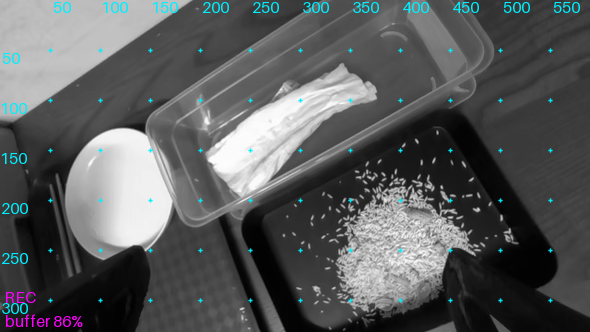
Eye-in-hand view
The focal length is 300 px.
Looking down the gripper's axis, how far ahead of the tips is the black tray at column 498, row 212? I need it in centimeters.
19.3 cm.
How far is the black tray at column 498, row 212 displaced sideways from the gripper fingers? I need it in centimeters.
Right by 21.5 cm.
